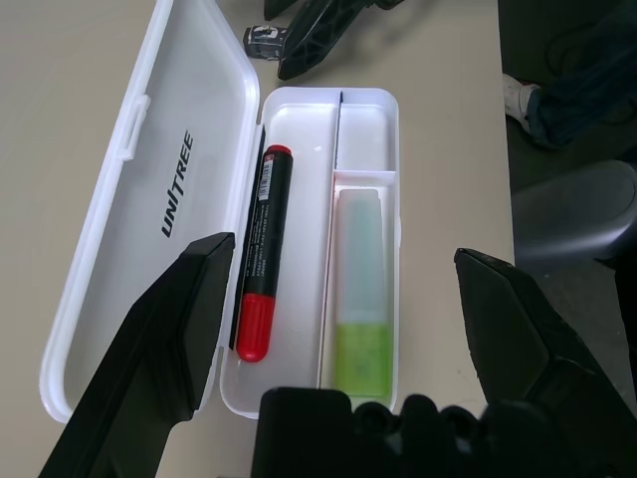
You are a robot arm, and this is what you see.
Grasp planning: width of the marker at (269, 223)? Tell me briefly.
Best guess: 0.018 m.

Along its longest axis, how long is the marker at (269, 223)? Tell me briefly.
Roughly 0.126 m at its longest.

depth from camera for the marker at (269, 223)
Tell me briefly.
It's roughly 0.223 m from the lens.

